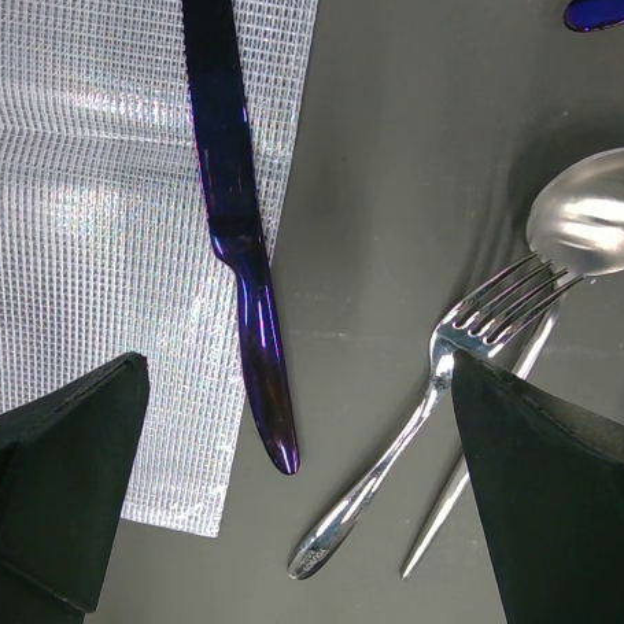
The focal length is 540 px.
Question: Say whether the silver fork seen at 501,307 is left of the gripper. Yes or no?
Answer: no

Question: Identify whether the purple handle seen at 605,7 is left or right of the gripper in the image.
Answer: right

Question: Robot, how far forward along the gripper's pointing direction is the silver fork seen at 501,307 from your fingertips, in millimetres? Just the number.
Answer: 45

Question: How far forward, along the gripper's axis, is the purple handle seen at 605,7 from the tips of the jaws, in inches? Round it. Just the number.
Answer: 3

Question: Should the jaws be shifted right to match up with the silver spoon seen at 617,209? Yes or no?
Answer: yes

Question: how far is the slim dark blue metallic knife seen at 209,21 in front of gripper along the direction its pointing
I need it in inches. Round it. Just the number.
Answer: 4

